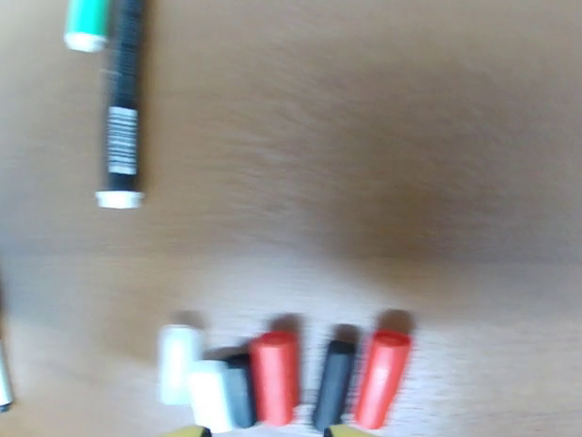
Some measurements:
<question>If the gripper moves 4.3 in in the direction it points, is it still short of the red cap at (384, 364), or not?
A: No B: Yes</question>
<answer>A</answer>
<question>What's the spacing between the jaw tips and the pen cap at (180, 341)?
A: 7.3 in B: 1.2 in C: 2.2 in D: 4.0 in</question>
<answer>D</answer>
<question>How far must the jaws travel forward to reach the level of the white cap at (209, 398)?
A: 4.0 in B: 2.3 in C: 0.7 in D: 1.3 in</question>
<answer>B</answer>
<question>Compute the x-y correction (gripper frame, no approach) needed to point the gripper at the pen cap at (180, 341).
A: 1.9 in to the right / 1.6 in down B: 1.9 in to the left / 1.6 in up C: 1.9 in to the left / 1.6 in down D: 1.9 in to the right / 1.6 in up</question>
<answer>C</answer>
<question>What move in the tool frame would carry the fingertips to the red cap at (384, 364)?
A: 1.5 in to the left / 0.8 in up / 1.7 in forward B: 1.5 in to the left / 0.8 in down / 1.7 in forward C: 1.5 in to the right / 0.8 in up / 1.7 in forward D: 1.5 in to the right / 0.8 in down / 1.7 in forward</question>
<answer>D</answer>
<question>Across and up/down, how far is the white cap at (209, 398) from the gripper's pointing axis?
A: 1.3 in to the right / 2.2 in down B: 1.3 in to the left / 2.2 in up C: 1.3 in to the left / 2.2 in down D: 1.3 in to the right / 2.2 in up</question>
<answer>C</answer>
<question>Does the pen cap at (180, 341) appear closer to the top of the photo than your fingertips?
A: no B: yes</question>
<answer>B</answer>
